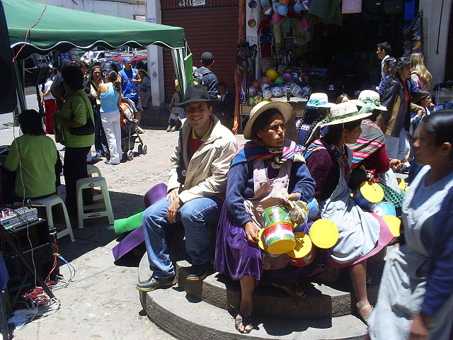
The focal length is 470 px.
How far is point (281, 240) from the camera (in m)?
3.006
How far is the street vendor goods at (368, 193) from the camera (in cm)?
377.0
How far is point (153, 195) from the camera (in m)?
4.609
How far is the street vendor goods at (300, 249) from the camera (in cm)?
315.6
